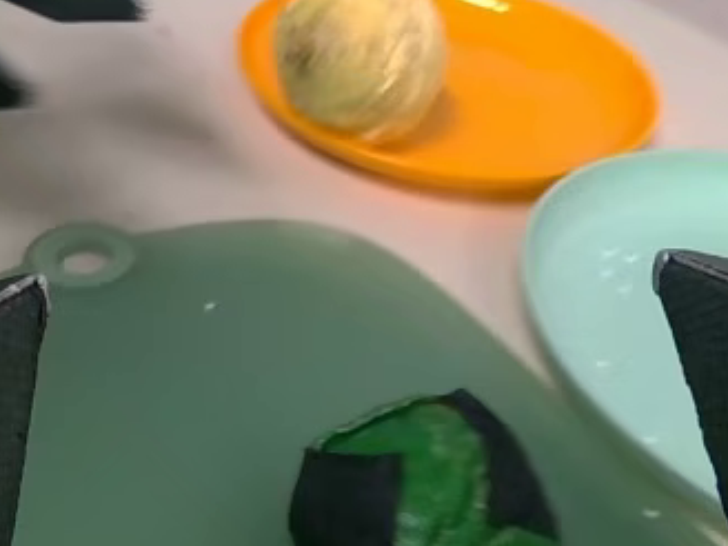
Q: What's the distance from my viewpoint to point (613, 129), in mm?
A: 406 mm
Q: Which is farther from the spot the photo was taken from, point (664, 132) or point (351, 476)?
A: point (664, 132)
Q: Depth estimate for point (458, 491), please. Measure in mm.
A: 181 mm
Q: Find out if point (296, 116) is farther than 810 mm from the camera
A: no
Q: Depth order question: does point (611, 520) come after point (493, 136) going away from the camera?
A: no
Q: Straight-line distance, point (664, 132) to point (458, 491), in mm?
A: 298 mm
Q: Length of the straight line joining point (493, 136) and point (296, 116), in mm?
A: 89 mm
